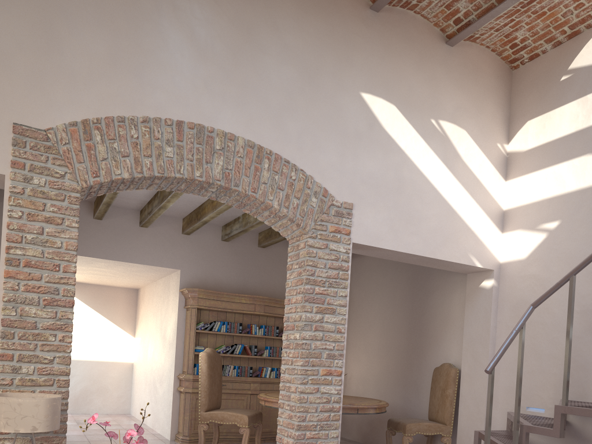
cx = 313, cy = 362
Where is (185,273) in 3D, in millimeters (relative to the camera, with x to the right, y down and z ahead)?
(-1683, -1157, 6867)

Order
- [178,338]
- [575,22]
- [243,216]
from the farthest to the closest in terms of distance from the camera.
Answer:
1. [178,338]
2. [243,216]
3. [575,22]

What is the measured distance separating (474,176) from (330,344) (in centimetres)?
242

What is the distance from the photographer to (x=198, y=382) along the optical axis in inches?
263

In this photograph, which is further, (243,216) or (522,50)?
(243,216)

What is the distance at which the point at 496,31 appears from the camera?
5091mm

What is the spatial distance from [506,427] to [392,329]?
227 centimetres

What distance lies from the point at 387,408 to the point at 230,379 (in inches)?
84.8

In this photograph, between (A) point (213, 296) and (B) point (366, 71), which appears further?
(A) point (213, 296)

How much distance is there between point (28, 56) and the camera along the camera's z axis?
342cm

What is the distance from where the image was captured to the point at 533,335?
5175 millimetres

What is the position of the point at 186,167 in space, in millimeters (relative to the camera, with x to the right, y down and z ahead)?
(-955, -1455, 3929)

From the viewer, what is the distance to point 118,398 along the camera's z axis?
9.30 metres

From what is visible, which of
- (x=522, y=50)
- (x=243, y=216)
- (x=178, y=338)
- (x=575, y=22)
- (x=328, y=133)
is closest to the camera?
(x=328, y=133)

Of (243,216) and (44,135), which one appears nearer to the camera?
(44,135)

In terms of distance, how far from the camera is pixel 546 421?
457 cm

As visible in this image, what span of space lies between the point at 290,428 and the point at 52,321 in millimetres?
2049

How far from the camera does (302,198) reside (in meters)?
4.40

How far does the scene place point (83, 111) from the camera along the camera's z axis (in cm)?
358

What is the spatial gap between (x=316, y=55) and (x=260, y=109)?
0.76 m

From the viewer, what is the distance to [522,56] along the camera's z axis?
5.36 m

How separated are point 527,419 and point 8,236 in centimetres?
426

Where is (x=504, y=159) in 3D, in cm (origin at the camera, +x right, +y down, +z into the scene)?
(202, -215, 555)
